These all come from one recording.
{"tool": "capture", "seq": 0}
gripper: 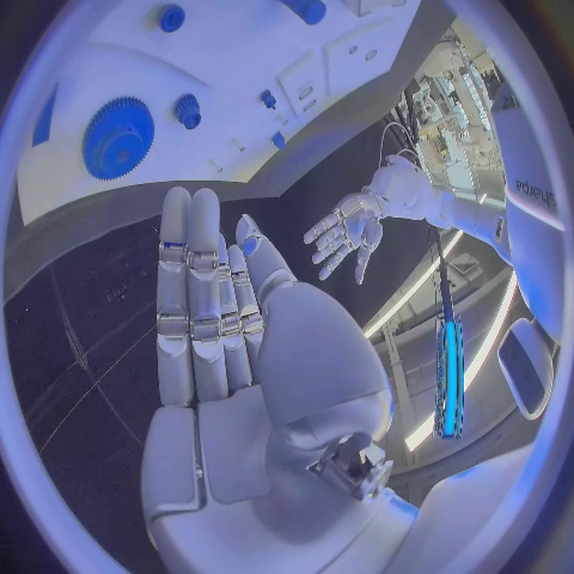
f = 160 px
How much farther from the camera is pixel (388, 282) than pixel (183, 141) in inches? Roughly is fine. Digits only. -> 43
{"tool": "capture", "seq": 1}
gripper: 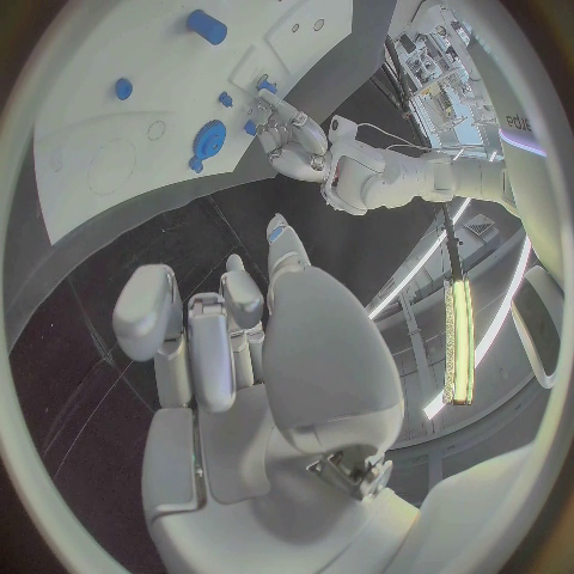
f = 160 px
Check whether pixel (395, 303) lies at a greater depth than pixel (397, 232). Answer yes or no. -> yes
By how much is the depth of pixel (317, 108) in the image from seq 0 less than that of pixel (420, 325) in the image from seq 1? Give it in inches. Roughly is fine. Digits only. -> 81
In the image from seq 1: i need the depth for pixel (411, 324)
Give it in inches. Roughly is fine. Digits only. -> 84
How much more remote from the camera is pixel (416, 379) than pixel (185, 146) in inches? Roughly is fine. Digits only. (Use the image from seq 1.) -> 74
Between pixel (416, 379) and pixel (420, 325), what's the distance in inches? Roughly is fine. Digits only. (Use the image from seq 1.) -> 31
